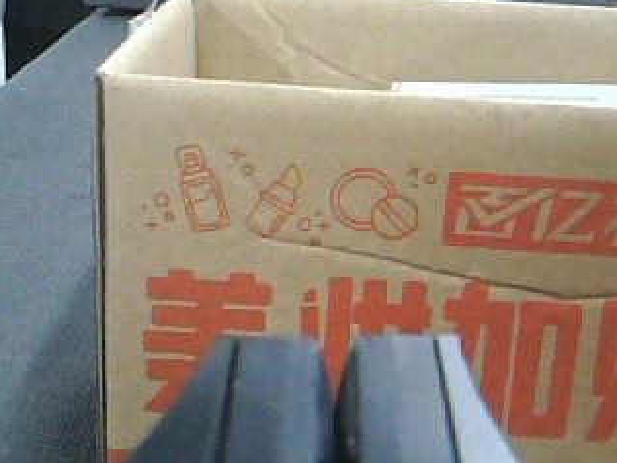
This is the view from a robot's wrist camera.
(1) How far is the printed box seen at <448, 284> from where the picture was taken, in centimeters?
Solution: 30 centimeters
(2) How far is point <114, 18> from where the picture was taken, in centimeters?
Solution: 100 centimeters
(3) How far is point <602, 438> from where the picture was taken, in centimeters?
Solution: 32 centimeters
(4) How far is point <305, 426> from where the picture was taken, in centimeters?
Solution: 9 centimeters
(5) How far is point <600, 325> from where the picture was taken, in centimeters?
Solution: 30 centimeters
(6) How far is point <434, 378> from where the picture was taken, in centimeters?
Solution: 9 centimeters
